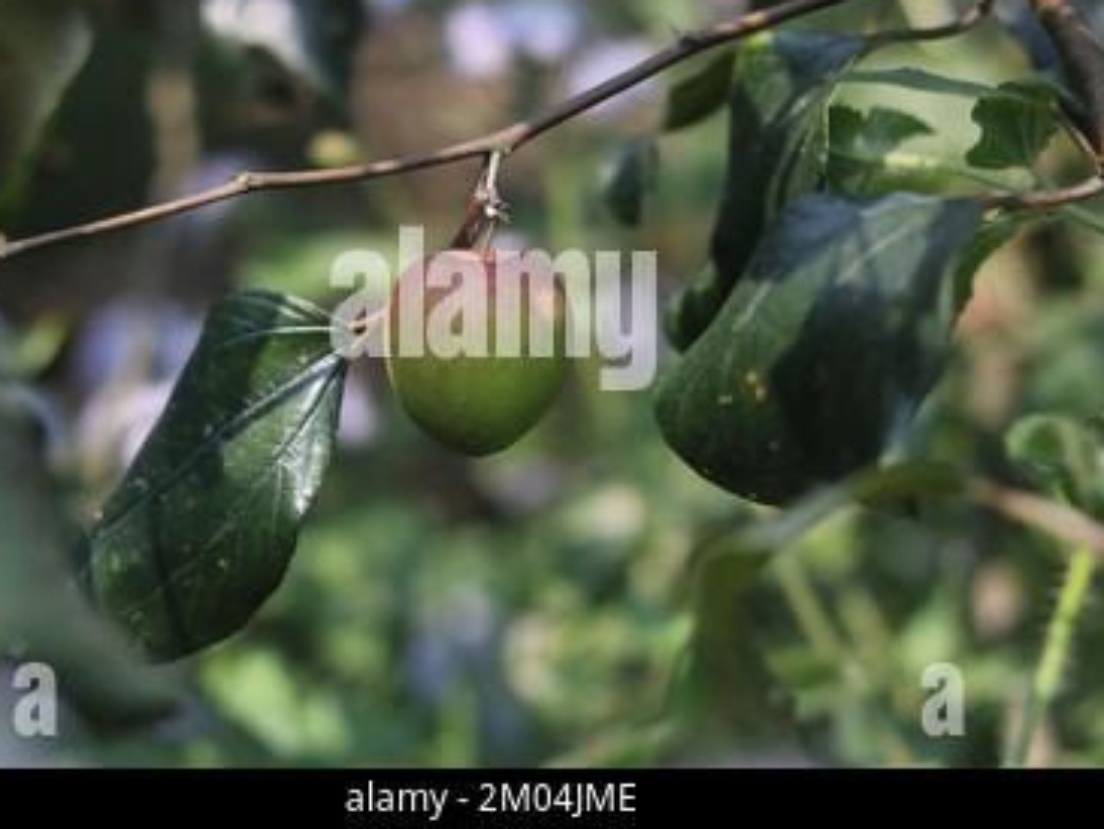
Give me the width of the jujube fruit, please. (Unit: m)
Answer: 0.026
How long is the green leaf at <222, 476> in actual size, in m?
Answer: 0.054
Measure how far the jujube fruit at <476, 346> and the green leaf at <222, 476> are from each other. (Unit: m)
Answer: 0.041
